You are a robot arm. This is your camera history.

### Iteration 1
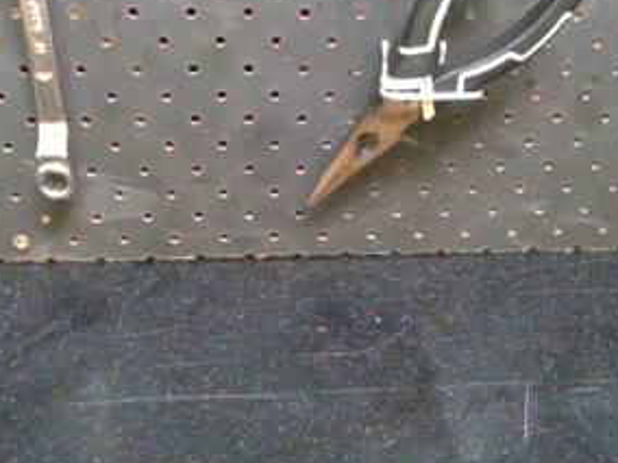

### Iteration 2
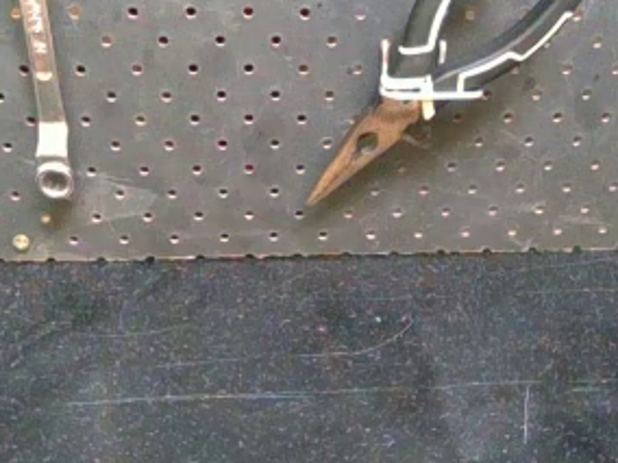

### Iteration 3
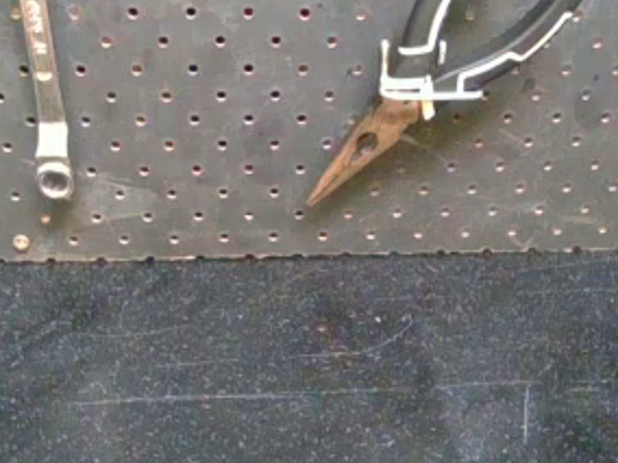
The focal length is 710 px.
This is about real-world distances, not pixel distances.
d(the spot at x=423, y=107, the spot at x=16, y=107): 19.0 centimeters
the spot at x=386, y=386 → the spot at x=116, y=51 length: 19.3 centimeters
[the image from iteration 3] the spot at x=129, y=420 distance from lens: 28.7 centimeters
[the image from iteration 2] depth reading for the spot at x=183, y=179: 35.2 centimeters
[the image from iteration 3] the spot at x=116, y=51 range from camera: 31.7 centimeters
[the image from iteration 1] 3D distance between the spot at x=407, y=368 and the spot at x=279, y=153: 12.0 centimeters
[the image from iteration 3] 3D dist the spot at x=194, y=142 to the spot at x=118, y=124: 3.7 centimeters
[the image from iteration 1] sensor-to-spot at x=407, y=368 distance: 31.9 centimeters
